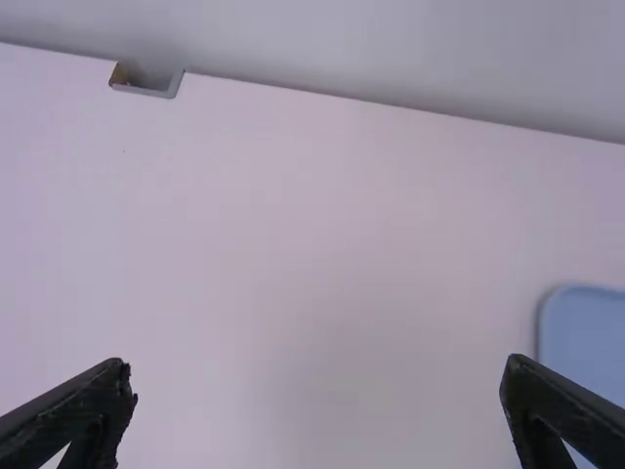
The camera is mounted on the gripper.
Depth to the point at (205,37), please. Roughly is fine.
approx. 0.34 metres
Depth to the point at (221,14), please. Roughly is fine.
approx. 0.32 metres
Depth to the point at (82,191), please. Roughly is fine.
approx. 0.31 metres
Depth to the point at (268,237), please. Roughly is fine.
approx. 0.30 metres
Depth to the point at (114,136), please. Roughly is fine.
approx. 0.33 metres
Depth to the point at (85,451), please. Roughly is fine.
approx. 0.08 metres
